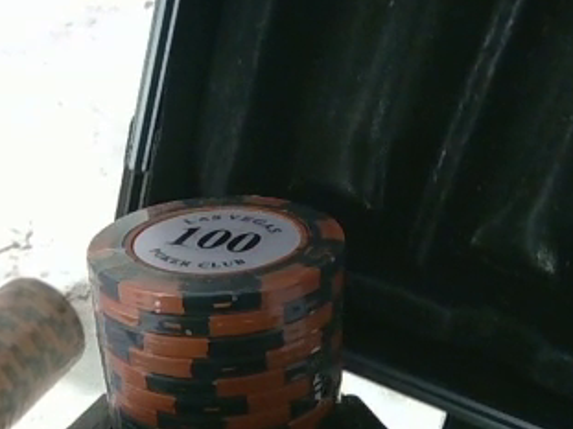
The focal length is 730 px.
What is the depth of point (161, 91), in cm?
14.2
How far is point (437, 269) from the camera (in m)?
0.16
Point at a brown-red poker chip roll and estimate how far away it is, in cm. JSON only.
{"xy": [218, 291], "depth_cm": 9.5}
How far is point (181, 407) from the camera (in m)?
0.10
